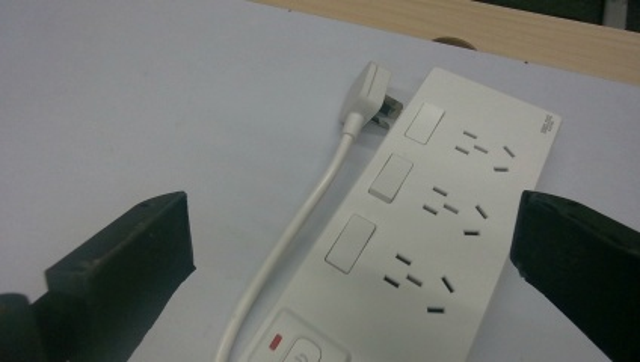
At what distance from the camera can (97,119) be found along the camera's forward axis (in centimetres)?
24.7

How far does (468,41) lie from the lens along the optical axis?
11.55 inches

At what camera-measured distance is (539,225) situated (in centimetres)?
8.1

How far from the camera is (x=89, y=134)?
240 mm

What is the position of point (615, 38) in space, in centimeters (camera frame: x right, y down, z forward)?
(25.9, -12.4, 28.6)

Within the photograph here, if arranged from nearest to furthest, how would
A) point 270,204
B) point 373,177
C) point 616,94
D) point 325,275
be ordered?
point 325,275
point 373,177
point 270,204
point 616,94

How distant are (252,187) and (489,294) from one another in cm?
14.6

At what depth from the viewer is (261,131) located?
0.769 ft

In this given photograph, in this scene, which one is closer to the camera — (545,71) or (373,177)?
(373,177)

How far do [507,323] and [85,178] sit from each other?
27.5 cm

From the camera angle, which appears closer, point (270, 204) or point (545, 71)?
point (270, 204)

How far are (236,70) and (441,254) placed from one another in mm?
206

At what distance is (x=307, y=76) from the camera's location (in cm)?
25.7

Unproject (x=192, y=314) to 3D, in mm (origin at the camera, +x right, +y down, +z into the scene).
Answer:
(-70, 74, 179)

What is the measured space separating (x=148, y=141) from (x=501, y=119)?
0.237 metres

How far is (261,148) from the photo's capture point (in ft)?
0.746

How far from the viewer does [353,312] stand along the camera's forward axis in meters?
0.152

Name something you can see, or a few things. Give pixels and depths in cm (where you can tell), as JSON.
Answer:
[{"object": "white power strip", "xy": [446, 204], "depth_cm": 17.5}, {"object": "cord", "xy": [290, 233]}]
